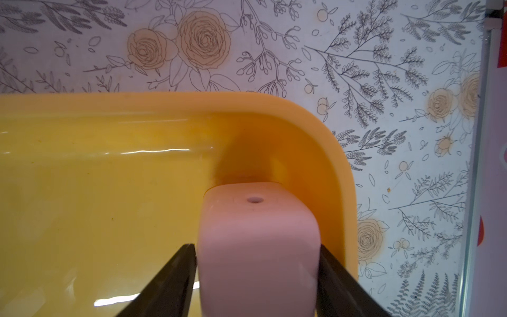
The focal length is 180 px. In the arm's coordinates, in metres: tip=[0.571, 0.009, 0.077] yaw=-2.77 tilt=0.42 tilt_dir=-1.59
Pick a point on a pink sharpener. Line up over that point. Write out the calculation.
Pink sharpener: at (258, 219)
Spot straight below the gripper: (251, 257)
Gap right in the picture: about 0.000 m
Gap up in the picture: about 0.027 m
Picture right, in the arm's axes = (cos(yaw), sin(yaw)) = (cos(-2.77), sin(-2.77)) = (-0.932, -0.363)
Picture up, in the arm's axes = (-sin(yaw), cos(yaw)) = (0.363, -0.932)
Move = gap right * picture right + gap up * picture up = 0.000 * (-0.932, -0.363) + 0.027 * (0.363, -0.932) = (0.010, -0.025) m
Goal = tip + move = (0.571, 0.009) + (0.010, -0.025) = (0.581, -0.016) m
Length of the move = sqrt(0.010^2 + (-0.025)^2) = 0.027 m
Lined up before the move (within 0.02 m)? 0.027 >= 0.02, so no
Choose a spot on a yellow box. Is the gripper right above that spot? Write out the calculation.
Yellow box: at (164, 101)
Spot straight below the gripper: (251, 257)
Gap right in the picture: about -0.036 m
Gap up in the picture: about 0.072 m
Picture right, in the arm's axes = (cos(yaw), sin(yaw)) = (cos(-2.77), sin(-2.77)) = (-0.932, -0.363)
Picture up, in the arm's axes = (-sin(yaw), cos(yaw)) = (0.363, -0.932)
Move = gap right * picture right + gap up * picture up = -0.036 * (-0.932, -0.363) + 0.072 * (0.363, -0.932) = (0.060, -0.054) m
Goal = tip + move = (0.571, 0.009) + (0.060, -0.054) = (0.631, -0.045) m
Length of the move = sqrt(0.060^2 + (-0.054)^2) = 0.081 m
Lined up (within 0.02 m)? 0.081 >= 0.02, so no
